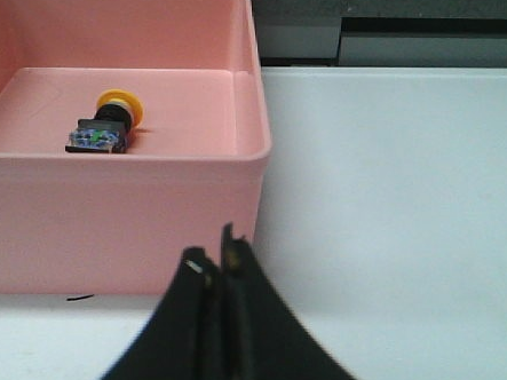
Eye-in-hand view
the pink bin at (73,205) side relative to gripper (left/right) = Left
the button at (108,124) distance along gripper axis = 29.8 cm
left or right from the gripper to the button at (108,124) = Left
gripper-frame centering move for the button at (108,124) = Left: 8.0 cm, down: 7.0 cm
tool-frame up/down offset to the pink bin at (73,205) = Down: 6.2 cm
